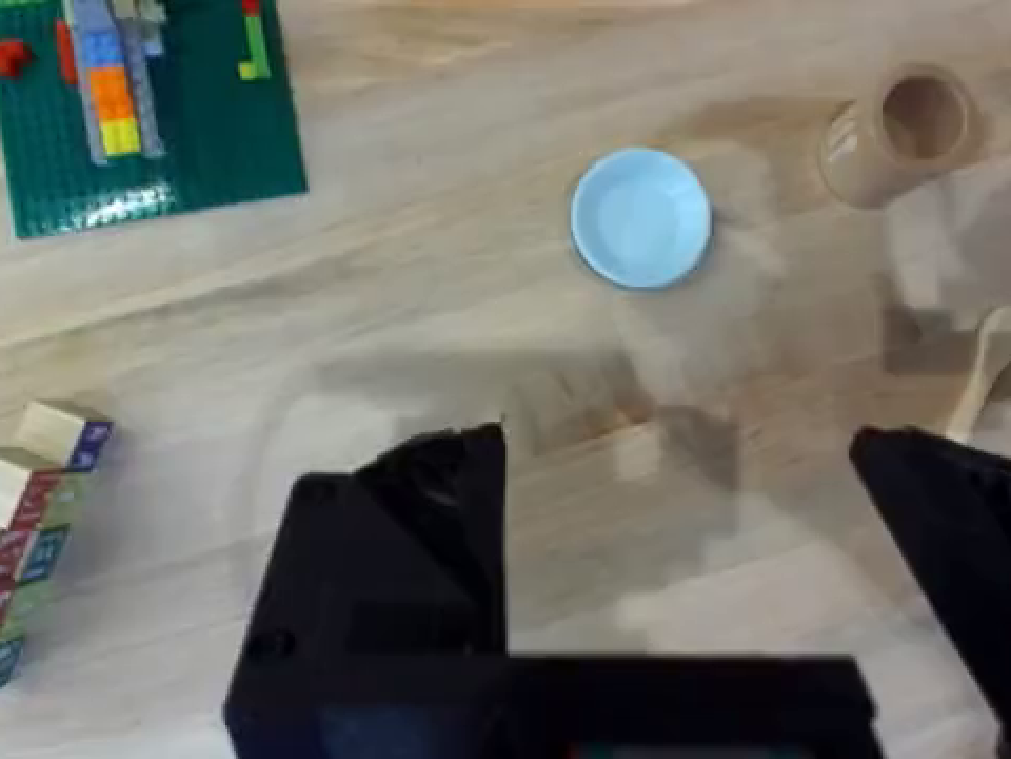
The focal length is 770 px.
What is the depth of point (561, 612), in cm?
42.8
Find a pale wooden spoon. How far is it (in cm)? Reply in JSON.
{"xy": [1005, 327], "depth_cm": 44.7}
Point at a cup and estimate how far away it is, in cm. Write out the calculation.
Location: (902, 135)
Endpoints: (872, 88), (921, 182)
Span in pixels = sqrt((921 - 872)^2 + (182 - 88)^2) = 106 px
Actual span: about 5.4 cm
Depth = focal length * actual span / span in pixels = 770 * 5.4 / 106 = 39.2 cm
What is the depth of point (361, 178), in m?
0.439
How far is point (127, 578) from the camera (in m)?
0.417
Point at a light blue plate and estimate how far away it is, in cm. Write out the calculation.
Location: (641, 199)
Endpoints: (571, 218), (710, 218)
Span in pixels = 710 - 571 = 139 px
Actual span: about 7.9 cm
Depth = focal length * actual span / span in pixels = 770 * 7.9 / 139 = 43.8 cm
